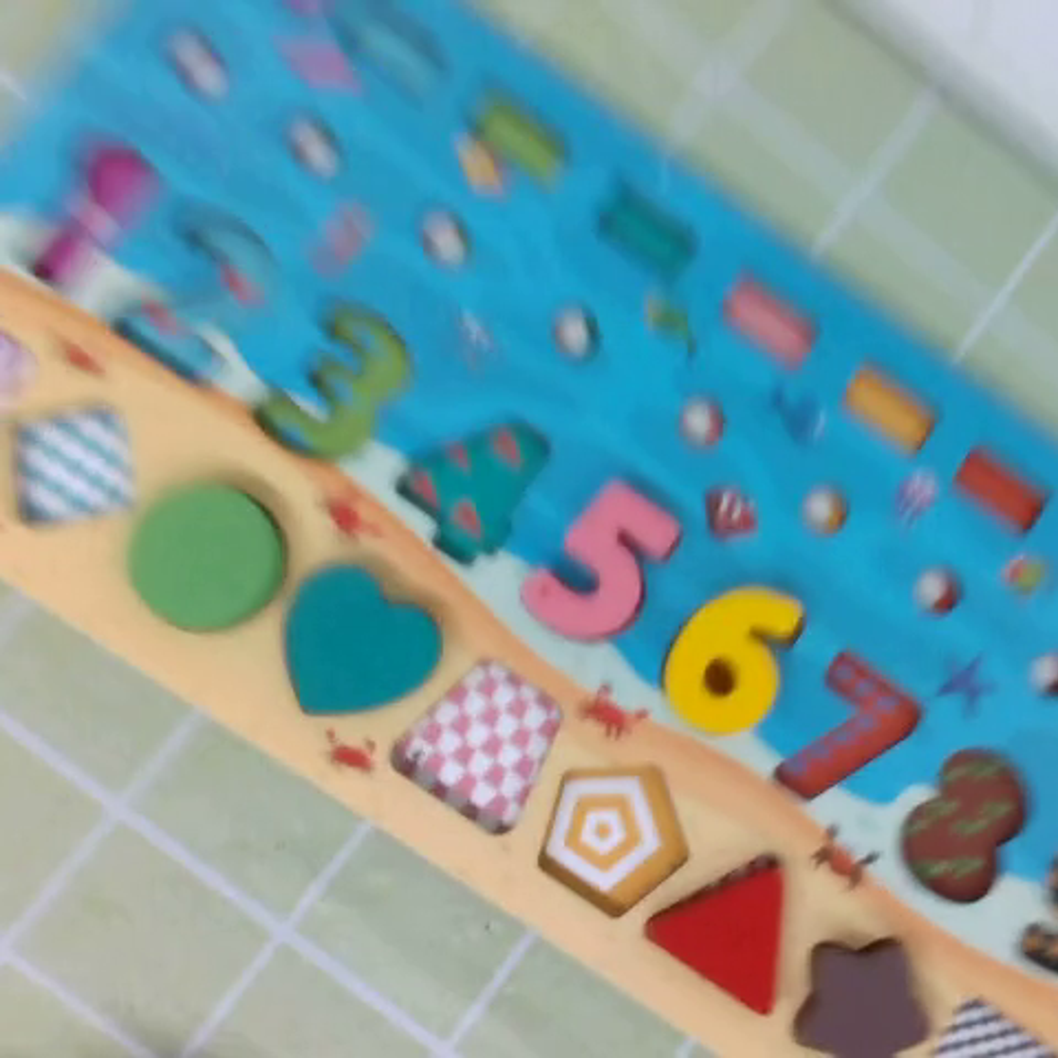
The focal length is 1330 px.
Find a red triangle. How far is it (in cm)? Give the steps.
Position in the image: (721, 931)
Edges: (646, 934), (779, 934)
Apparent size = 779 - 646 = 133 px
Real size ~ 3.4 cm
Distance from the camera = focal length * real size / apparent size = 1330 * 3.4 / 133 = 34.0 cm
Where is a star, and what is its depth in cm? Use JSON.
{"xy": [962, 682], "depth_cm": 37.1}
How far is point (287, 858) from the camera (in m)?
0.334
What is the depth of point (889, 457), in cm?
37.9
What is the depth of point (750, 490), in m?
0.370
